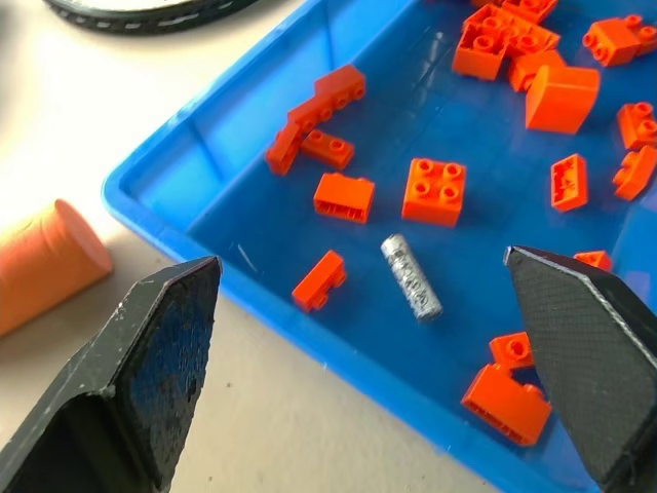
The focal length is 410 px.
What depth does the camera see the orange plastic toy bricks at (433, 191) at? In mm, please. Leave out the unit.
216
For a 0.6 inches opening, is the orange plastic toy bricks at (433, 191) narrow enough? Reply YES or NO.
NO
